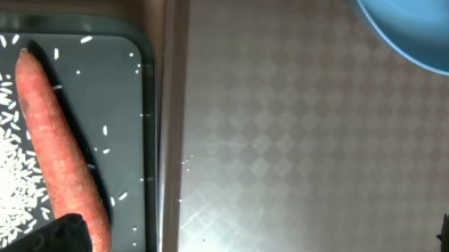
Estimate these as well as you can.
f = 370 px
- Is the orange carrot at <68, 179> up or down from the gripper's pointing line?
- Down
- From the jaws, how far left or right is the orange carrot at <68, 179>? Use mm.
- Left 113 mm
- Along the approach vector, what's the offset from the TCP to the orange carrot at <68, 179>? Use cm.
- ~10.3 cm
